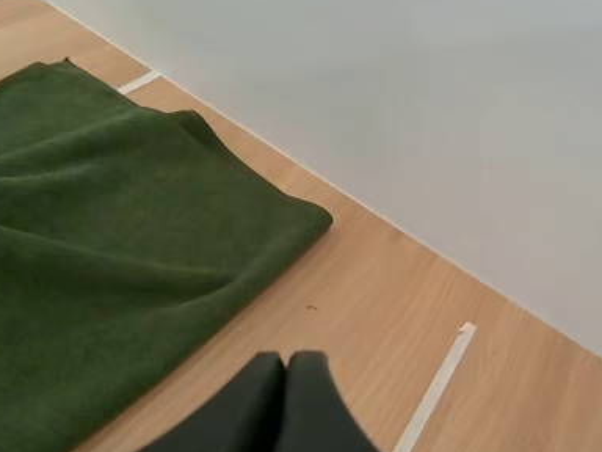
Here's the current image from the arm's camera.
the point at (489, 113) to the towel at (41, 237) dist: 39 cm
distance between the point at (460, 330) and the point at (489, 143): 18 cm
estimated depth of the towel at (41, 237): 52 cm
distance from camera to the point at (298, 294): 55 cm
